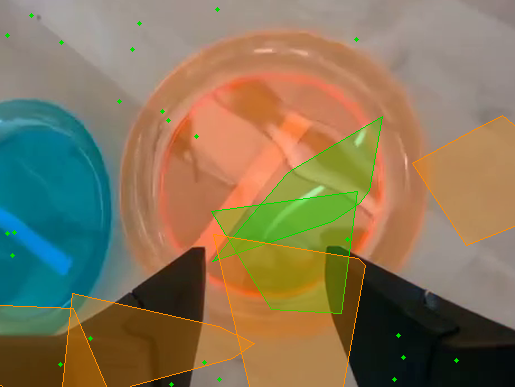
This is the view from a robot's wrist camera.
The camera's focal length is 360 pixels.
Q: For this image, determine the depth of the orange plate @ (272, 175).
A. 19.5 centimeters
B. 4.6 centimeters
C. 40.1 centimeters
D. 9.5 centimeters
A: A
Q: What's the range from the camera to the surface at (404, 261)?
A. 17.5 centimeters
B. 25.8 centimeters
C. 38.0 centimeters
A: A
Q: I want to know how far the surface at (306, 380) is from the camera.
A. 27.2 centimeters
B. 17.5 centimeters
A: B
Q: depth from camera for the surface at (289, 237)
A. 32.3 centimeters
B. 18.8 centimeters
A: B
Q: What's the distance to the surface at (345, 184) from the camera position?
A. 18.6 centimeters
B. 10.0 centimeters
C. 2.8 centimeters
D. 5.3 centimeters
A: A
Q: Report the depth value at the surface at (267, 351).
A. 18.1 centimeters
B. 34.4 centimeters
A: A
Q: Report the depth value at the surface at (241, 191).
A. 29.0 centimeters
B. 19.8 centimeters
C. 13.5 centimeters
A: B
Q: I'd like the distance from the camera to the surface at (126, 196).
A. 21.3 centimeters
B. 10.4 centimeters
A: A
